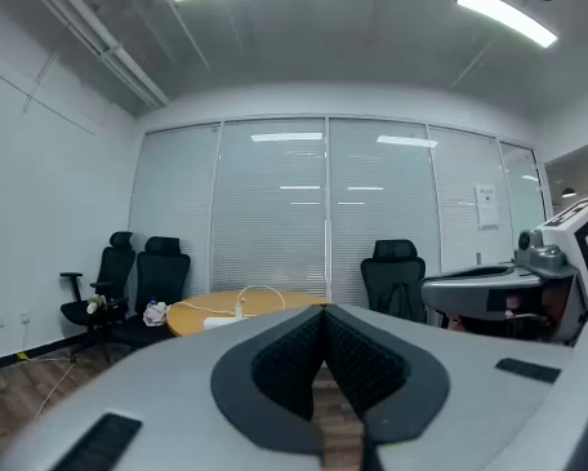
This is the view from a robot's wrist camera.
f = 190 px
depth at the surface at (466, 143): 5 feet
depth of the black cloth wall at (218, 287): no black cloth wall in this image
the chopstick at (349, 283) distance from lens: not in view
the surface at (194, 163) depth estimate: 6 feet
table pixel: (249, 307)
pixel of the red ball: no red ball visible
